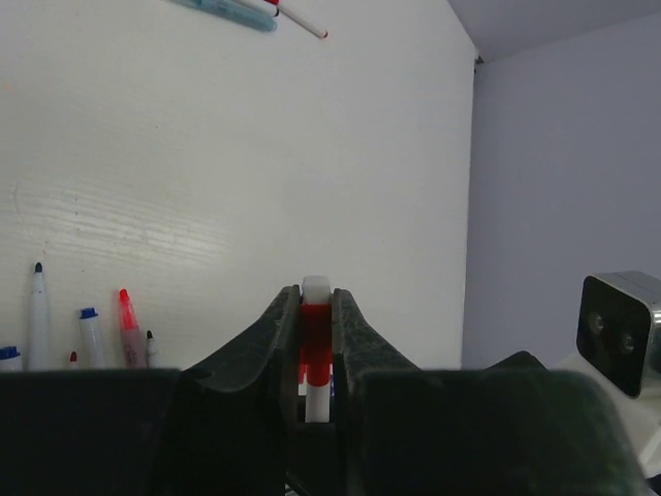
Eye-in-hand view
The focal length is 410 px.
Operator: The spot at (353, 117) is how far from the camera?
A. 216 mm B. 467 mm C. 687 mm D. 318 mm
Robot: B
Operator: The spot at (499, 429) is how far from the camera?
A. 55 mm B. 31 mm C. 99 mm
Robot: B
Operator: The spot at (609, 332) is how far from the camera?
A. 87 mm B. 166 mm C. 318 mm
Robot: B
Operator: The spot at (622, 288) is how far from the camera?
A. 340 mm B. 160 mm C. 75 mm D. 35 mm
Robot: B
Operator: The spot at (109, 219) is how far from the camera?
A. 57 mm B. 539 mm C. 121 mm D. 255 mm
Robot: D
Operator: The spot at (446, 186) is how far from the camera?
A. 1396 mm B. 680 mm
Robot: B
